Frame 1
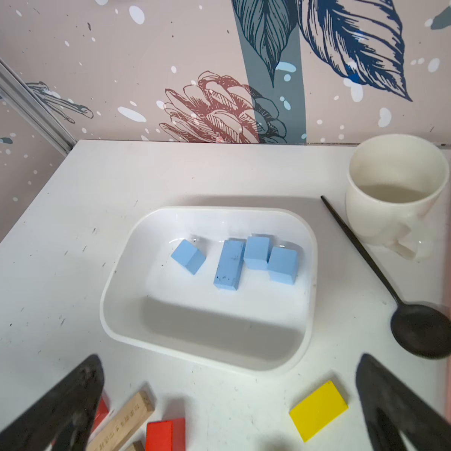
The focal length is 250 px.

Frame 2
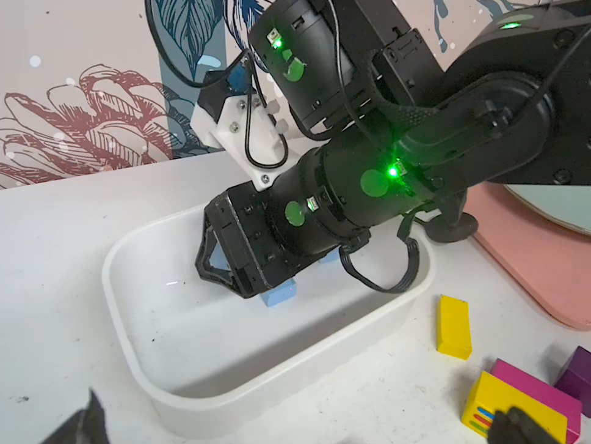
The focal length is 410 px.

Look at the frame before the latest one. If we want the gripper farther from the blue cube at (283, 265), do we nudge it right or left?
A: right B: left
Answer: B
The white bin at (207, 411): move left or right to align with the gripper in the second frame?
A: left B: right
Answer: B
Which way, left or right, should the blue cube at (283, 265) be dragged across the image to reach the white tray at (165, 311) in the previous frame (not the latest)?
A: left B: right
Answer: A
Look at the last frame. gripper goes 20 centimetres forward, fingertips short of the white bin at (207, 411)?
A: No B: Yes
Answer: A
